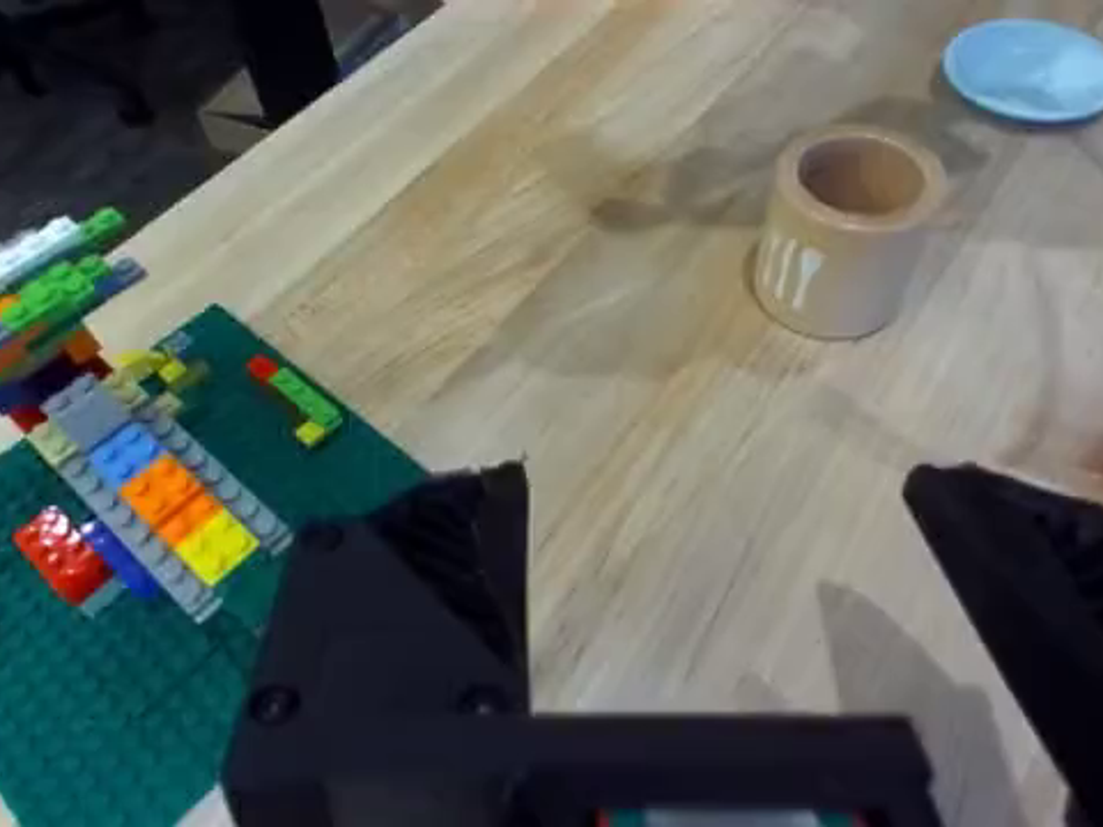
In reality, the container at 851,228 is 0.057 metres wide.
